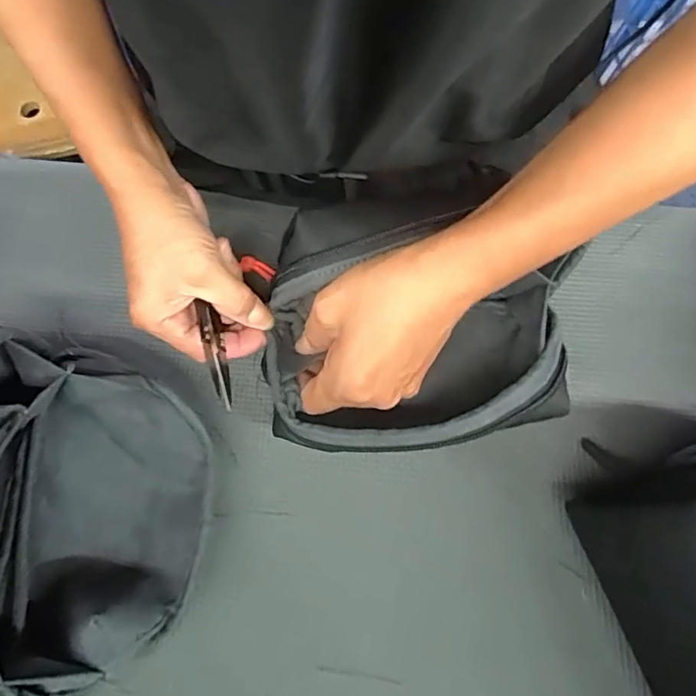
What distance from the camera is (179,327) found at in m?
0.289

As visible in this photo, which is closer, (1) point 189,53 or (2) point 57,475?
(1) point 189,53

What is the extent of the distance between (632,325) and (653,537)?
172 millimetres

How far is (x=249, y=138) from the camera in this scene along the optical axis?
255 millimetres

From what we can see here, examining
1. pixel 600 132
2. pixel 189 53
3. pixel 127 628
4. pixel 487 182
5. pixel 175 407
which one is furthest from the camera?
pixel 487 182

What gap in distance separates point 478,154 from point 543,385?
0.135 meters

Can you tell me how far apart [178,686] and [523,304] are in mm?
303

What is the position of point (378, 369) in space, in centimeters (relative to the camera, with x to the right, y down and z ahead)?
(1.3, 0.9, 26.1)

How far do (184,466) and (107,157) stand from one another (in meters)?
0.171

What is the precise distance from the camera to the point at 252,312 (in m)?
0.304

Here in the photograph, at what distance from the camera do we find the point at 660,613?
26.6 centimetres

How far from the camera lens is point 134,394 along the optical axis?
0.911 ft

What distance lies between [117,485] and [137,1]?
0.824 feet

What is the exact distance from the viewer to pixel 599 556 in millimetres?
297

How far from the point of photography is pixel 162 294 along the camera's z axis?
0.278m

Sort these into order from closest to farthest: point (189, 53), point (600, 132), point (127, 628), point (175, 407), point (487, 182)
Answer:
1. point (189, 53)
2. point (600, 132)
3. point (127, 628)
4. point (175, 407)
5. point (487, 182)

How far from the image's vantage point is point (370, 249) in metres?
0.270

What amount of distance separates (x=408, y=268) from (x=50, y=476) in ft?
0.748

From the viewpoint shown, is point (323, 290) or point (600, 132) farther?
point (323, 290)

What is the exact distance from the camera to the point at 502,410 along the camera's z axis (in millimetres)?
280

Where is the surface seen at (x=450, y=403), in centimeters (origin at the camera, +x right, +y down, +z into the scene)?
(5.8, 3.0, 33.3)

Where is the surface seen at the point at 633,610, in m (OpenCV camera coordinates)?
(0.127, 0.117, 0.279)

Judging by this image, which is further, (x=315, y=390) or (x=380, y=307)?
(x=315, y=390)
